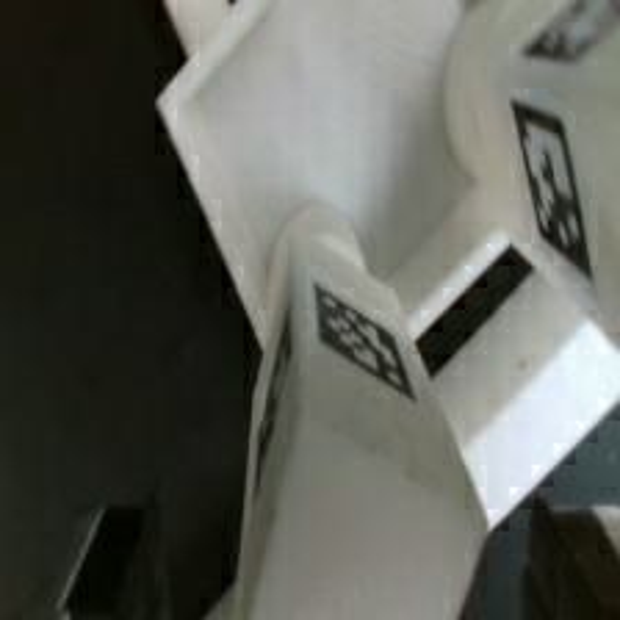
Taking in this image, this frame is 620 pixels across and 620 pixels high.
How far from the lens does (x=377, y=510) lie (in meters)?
0.07

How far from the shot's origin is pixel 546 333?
0.14 meters

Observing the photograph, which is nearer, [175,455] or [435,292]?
[435,292]

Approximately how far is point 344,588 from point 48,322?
0.423 feet

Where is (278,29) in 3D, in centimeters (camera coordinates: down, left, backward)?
(-4.9, 1.1, -13.8)

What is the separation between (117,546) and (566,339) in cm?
12.8

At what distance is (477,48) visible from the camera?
0.409 ft

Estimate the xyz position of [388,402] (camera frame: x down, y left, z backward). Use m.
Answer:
(0.010, -0.014, -0.079)

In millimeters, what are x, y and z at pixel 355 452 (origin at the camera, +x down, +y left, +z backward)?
(12, -6, -65)

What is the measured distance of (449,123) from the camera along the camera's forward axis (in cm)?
14.4

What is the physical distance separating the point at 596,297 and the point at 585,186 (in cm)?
1.5

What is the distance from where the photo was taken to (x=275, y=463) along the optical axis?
7.3cm

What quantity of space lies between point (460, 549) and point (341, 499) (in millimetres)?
19

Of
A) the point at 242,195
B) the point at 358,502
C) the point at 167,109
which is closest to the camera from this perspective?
the point at 358,502

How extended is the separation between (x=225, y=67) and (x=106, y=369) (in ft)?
0.24

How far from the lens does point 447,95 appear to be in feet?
0.47

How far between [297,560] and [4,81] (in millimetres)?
133

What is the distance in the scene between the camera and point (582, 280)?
0.305ft

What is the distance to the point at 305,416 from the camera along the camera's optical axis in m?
0.06

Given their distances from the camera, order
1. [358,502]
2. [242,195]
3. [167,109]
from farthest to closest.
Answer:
[242,195], [167,109], [358,502]

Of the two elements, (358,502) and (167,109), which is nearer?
(358,502)

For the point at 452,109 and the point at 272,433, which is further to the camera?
the point at 452,109

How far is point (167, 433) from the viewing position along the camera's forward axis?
0.16 metres
